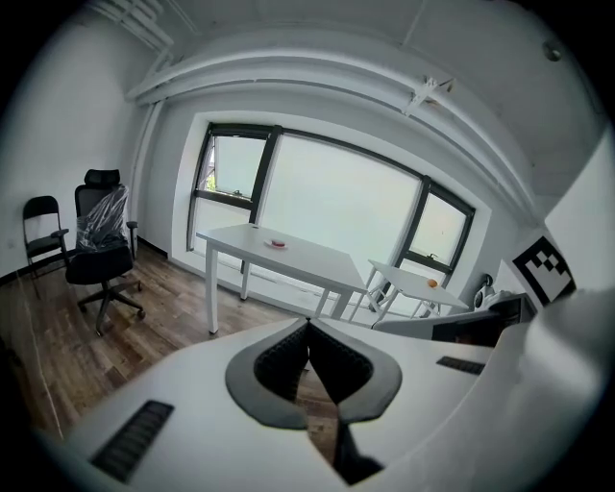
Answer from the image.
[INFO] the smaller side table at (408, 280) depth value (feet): 3
